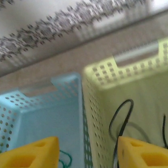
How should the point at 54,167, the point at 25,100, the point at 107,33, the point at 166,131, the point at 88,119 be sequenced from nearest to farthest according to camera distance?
the point at 54,167 < the point at 88,119 < the point at 166,131 < the point at 25,100 < the point at 107,33

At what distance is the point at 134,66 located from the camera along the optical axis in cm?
31.0

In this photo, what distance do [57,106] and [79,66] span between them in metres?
0.122

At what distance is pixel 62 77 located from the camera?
30.9 cm

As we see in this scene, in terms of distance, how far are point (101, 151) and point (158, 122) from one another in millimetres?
117

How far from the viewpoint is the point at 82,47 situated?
1.515 feet

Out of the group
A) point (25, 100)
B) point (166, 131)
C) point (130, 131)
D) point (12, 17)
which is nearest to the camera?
point (166, 131)

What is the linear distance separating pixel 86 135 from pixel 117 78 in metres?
0.145

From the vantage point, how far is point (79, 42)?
48.8 centimetres

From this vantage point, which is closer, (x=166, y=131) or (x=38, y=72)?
(x=166, y=131)

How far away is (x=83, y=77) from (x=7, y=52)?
1.033ft

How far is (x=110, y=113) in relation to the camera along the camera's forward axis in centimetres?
32.0

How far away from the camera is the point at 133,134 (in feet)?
0.929

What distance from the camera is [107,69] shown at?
0.310 meters

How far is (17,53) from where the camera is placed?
1.626ft

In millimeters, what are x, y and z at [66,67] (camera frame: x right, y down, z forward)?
(-49, -46, 441)

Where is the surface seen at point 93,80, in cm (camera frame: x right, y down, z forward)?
(1.9, -0.7, 32.5)

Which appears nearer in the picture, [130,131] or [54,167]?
[54,167]

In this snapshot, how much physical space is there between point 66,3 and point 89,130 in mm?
314

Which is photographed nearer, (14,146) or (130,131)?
(130,131)

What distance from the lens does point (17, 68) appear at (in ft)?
1.772

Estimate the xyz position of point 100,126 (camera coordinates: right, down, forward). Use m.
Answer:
(0.030, 0.075, 0.280)

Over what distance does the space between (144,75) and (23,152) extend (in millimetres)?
307
